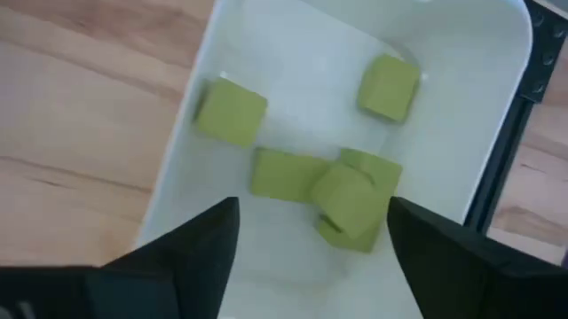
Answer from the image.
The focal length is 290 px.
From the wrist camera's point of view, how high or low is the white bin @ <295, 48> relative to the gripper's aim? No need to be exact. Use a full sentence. Measured in the wrist cam image, the white bin @ <295, 48>'s vertical distance from the end effector's aim line is 6 centimeters up.
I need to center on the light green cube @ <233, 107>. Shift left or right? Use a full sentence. Relative to the gripper, the light green cube @ <233, 107> is on the left.
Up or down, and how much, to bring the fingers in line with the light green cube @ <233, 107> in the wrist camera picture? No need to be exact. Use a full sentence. Viewed through the wrist-mounted camera, the light green cube @ <233, 107> is displaced vertically from the gripper's boresight by 3 centimeters up.
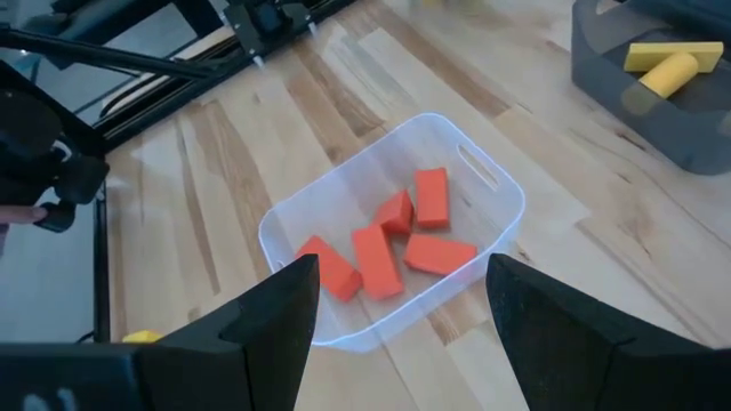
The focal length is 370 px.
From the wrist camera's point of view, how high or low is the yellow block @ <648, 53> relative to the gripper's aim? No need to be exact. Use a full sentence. Measured in the wrist cam image, the yellow block @ <648, 53>'s vertical distance from the end effector's aim line is 7 centimeters up.
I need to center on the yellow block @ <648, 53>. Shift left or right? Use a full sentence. Relative to the gripper, the yellow block @ <648, 53> is on the right.
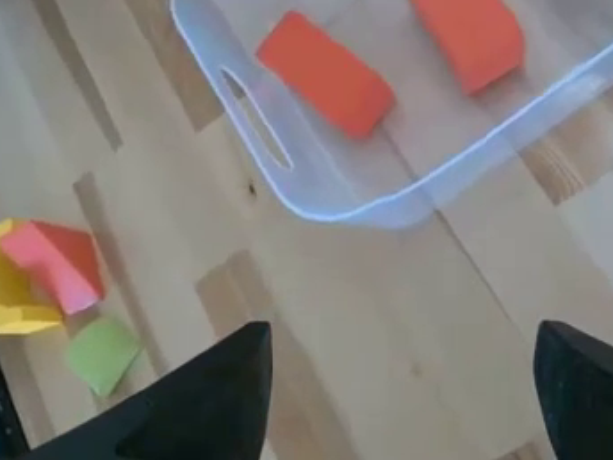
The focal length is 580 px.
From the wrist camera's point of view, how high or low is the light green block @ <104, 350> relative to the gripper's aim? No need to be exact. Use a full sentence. Measured in the wrist cam image, the light green block @ <104, 350>'s vertical distance from the end effector's aim line is 11 centimeters down.
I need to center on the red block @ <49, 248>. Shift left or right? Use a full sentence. Relative to the gripper, the red block @ <49, 248> is on the left.
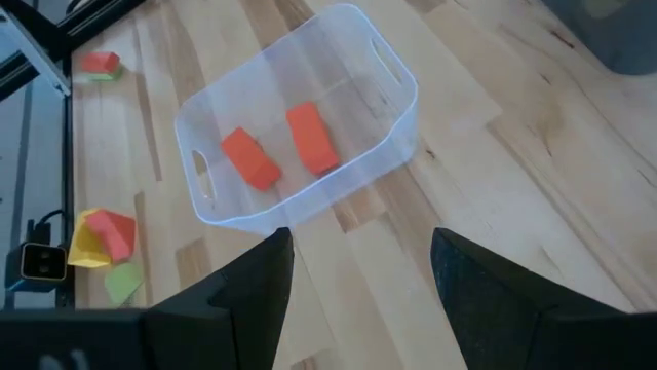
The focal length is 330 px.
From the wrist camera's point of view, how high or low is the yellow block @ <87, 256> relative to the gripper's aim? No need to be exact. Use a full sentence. Measured in the wrist cam image, the yellow block @ <87, 256>'s vertical distance from the end effector's aim line is 14 centimeters down.
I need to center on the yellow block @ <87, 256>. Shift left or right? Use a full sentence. Relative to the gripper, the yellow block @ <87, 256> is on the left.
